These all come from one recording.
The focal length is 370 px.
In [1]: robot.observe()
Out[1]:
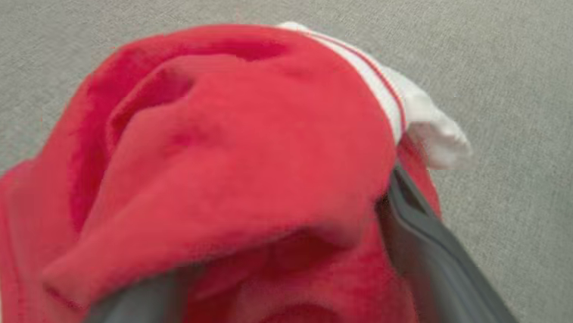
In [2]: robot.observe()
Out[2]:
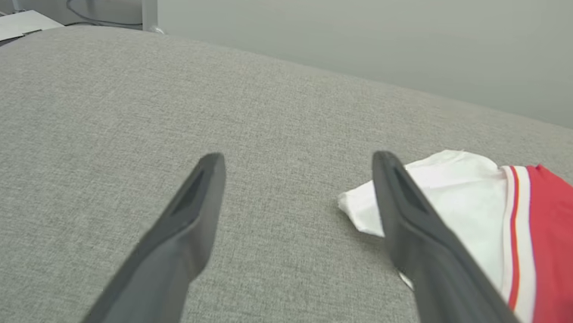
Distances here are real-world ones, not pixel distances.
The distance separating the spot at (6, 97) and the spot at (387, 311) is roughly 0.289 m.
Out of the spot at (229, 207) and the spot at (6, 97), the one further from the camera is the spot at (6, 97).
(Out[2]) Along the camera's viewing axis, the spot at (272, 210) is 0.218 m out.
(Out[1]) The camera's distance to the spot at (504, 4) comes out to 0.289 m.
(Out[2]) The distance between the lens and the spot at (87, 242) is 0.183 m.
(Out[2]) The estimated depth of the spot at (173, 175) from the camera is 0.225 m.
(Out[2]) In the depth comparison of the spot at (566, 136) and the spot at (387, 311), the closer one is the spot at (387, 311).
